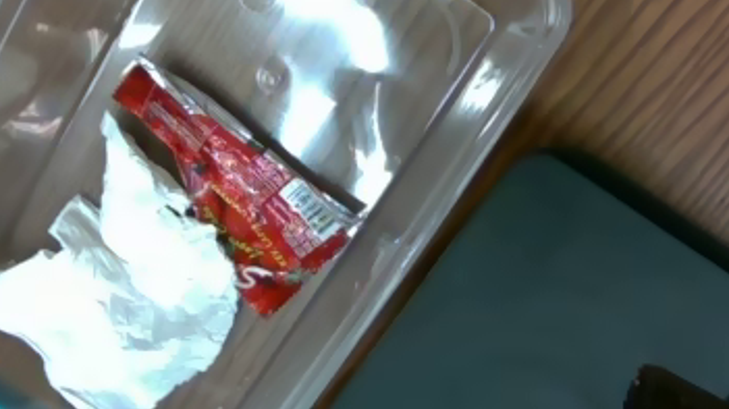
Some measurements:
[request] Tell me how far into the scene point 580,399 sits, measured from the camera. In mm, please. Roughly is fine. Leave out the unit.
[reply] 350
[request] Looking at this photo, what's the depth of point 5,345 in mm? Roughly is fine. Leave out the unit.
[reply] 354
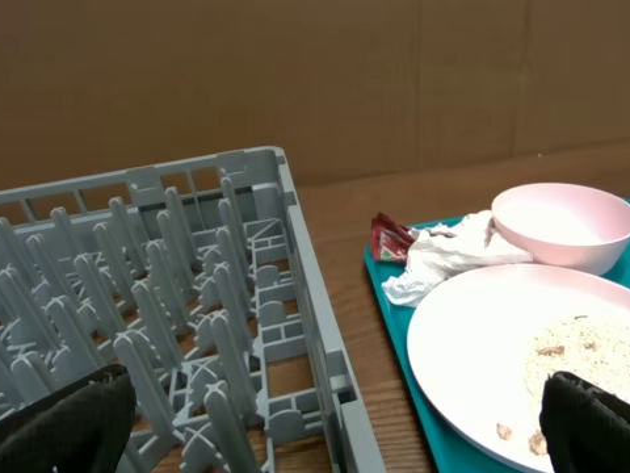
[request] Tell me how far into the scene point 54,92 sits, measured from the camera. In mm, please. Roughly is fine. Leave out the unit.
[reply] 534
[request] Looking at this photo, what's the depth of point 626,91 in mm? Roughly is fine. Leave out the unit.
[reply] 579
